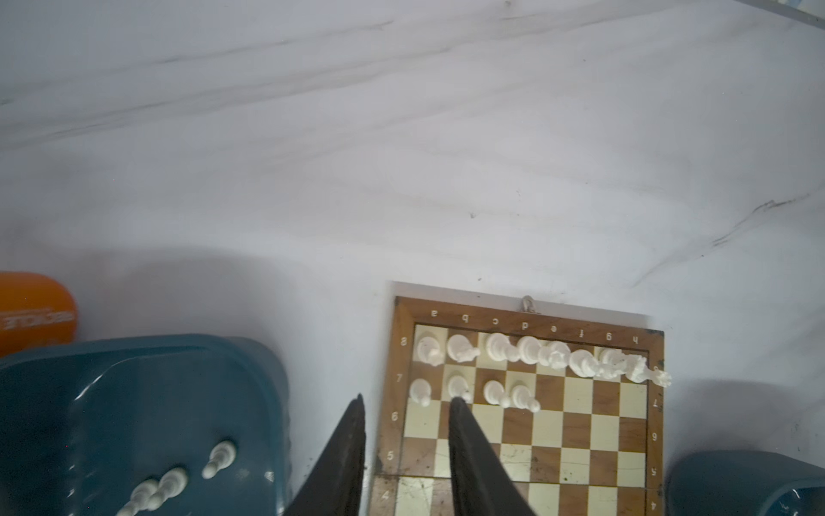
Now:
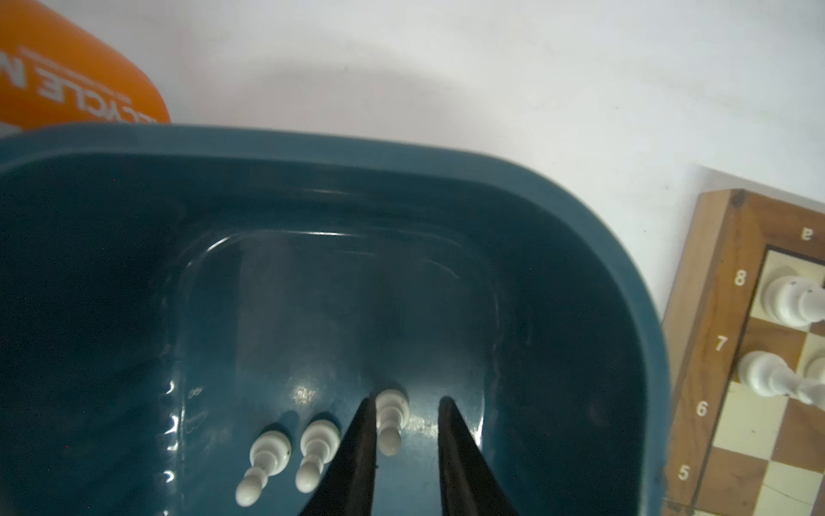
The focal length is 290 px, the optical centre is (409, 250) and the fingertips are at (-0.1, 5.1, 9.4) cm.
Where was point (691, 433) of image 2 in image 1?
[391, 431]
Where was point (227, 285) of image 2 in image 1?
[111, 393]
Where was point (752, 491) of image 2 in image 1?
[431, 459]
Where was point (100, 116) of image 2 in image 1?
[32, 325]
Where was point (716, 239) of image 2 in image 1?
[392, 322]
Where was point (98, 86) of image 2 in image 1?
[31, 310]
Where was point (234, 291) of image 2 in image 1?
[115, 396]
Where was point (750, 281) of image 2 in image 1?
[409, 342]
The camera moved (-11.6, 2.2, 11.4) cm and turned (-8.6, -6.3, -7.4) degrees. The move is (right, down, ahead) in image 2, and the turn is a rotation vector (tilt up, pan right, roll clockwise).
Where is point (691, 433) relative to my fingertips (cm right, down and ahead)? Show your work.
Match in image 1: (391, 431)
Lens distortion: small
Corrected for the turn = (391, 431) rotated by (8.6, 6.3, 7.4) degrees = (404, 373)
Disparity in x = 404 − 691 = -287 px
Pixels from centre = 404 − 409 = -5 px
Depth = (focal length × move right − pixels from centre × move ahead) ÷ disparity = (290 × (-11.6) − (-5) × 11.4) ÷ (-287) = (-3364 − (-57)) ÷ (-287) = -3307 ÷ (-287) = 11.5 cm
Right of the camera ≈ 11.3 cm
Down from the camera ≈ 6.8 cm
From the fingertips = (right, down, depth) − fingertips = (11.3, 6.8, 11.5) − (-0.1, 5.1, 9.4) = (11.4, 1.7, 2.1) cm
Would closing now pinch that exact spot? no
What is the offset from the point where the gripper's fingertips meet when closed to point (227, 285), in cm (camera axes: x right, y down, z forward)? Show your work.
Match in image 1: (111, 393)
Lens distortion: small
Corrected for the turn = (111, 393) rotated by (8.6, 6.3, 7.4) degrees = (171, 300)
Disparity in x = 171 − 227 = -56 px
Pixels from centre = 171 − 409 = -238 px
Depth = (focal length × move right − pixels from centre × move ahead) ÷ disparity = (290 × (-11.6) − (-238) × 11.4) ÷ (-56) = (-3364 − (-2713.2)) ÷ (-56) = -650.8 ÷ (-56) = 11.6 cm
Right of the camera = (x − centre x) × depth ÷ focal length = (227 − 409) × 11.6 ÷ 290 = -7.3 cm
Down from the camera = (y − centre y) × depth ÷ focal length = (285 − 250) × 11.6 ÷ 290 = 1.4 cm
From the fingertips = (right, down, depth) − fingertips = (-7.3, 1.4, 11.6) − (-0.1, 5.1, 9.4) = (-7.2, -3.7, 2.2) cm
Would closing now pinch that exact spot? no
